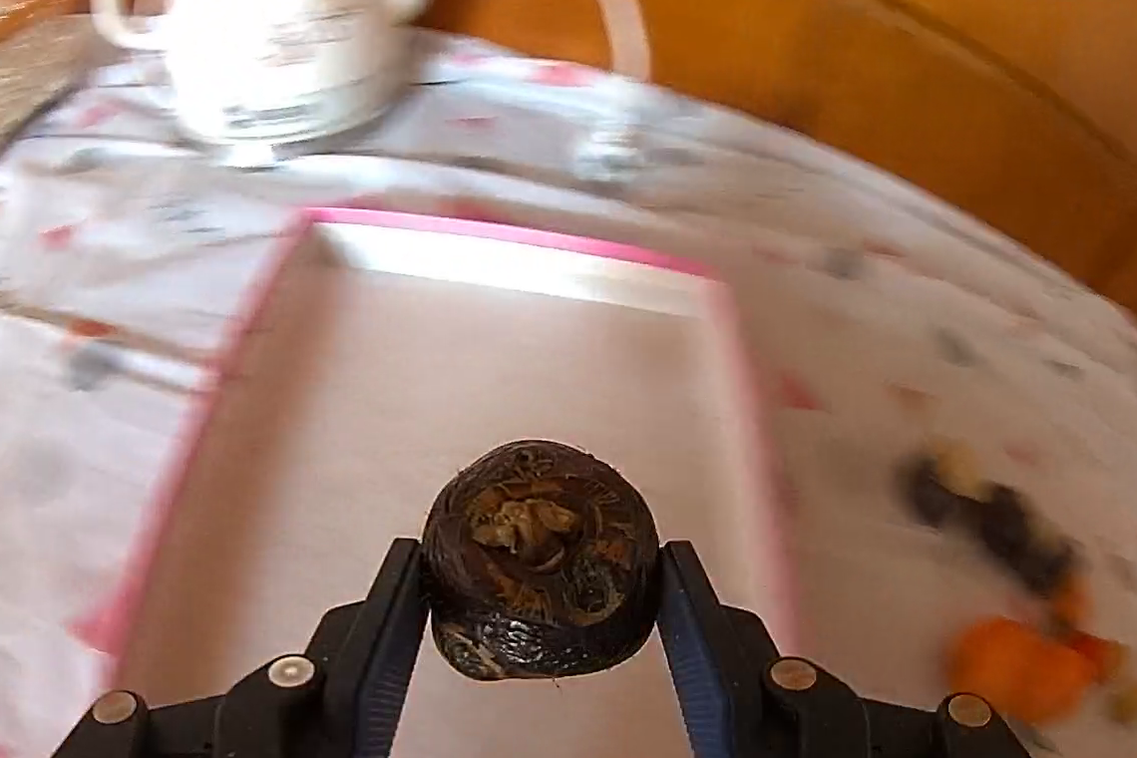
<question>Which of the white electric kettle at (281, 38) and the dark lumpy fruit at (542, 573) is at the front, depth-wise?
(A) the white electric kettle (B) the dark lumpy fruit</question>
<answer>(B)</answer>
<question>Distance between the dark lumpy fruit at (542, 573) and the white electric kettle at (281, 38) please
(A) 30.5cm (B) 43.5cm</question>
<answer>(A)</answer>
<question>Check whether the width of the dark lumpy fruit at (542, 573) is under 7cm.
(A) Yes (B) No</question>
<answer>(A)</answer>
